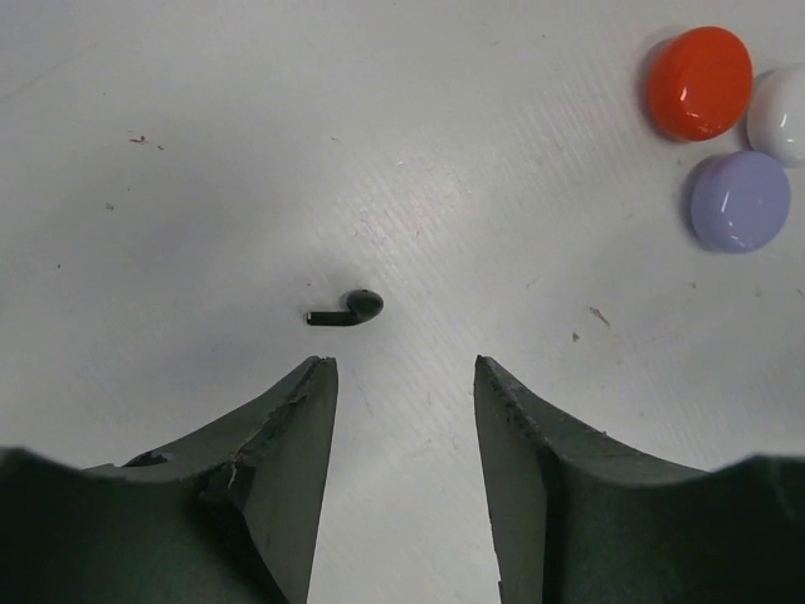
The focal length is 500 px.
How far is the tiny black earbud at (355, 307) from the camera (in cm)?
21.1
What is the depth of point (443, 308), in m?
0.223
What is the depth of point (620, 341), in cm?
24.8
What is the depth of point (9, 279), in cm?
18.2
